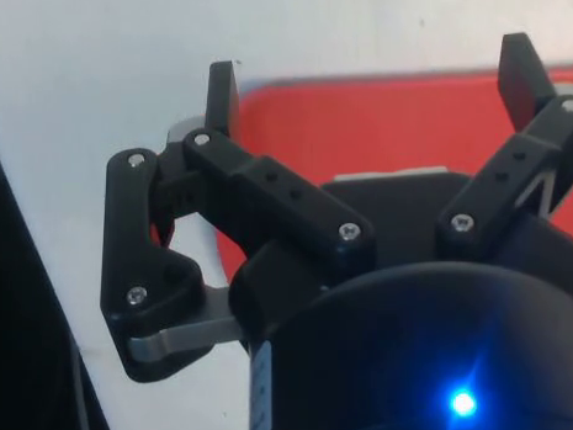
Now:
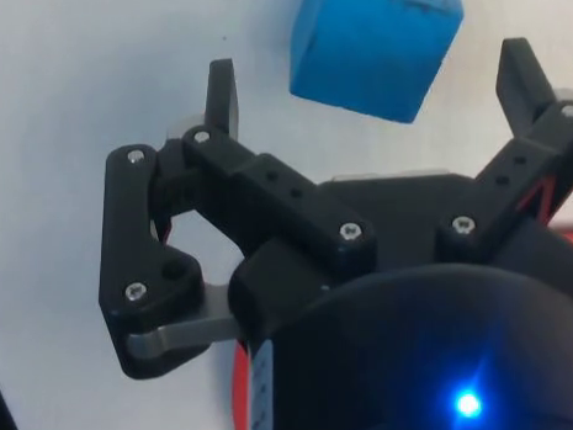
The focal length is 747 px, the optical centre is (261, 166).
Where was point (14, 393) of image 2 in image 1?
[35, 221]
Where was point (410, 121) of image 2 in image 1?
out of view
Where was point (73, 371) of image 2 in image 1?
[83, 201]
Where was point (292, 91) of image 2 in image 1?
out of view
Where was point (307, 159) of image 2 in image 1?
[267, 11]
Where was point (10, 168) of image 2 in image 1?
[28, 18]
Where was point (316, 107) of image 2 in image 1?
out of view
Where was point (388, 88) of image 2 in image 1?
out of view
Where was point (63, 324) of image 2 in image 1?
[74, 159]
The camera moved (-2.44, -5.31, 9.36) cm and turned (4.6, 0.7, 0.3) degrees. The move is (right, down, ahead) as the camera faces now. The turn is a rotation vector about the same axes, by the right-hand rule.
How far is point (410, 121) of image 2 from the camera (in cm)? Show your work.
Match in image 1: out of view, so can't triangulate
Depth by eye ≈ 29.1 cm
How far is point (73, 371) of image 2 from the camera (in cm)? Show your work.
Match in image 1: (83, 201)
Lens distortion: small
Without the rotation = (83, 201) rotated by (-4.6, -0.7, -0.3) degrees = (72, 263)
Shift in y = 263 − 371 = -108 px
Pixels from centre = 263 − 166 = 97 px
Depth = (focal length × move down − pixels from centre × move ahead) ÷ shift = (747 × (-5.31) − 97 × 9.36) ÷ (-108) = (-3966.57 − 907.92) ÷ (-108) = -4874.49 ÷ (-108) = 45.1 cm
